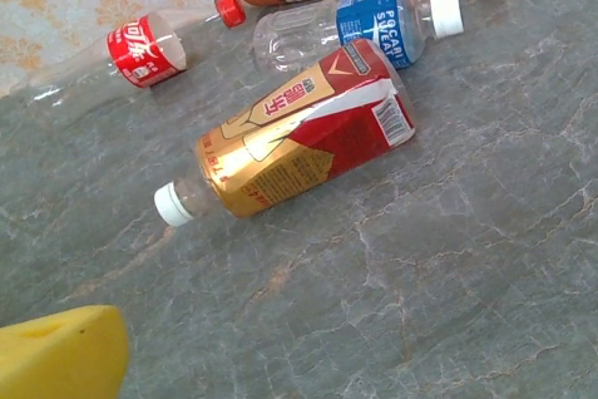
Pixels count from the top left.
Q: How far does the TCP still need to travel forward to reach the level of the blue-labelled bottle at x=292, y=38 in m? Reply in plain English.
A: Counting only the direction the gripper points, the blue-labelled bottle is ahead of the jaw tips by 0.303 m.
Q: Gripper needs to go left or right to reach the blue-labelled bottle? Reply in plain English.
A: To grasp the blue-labelled bottle, the jaws have to slide left.
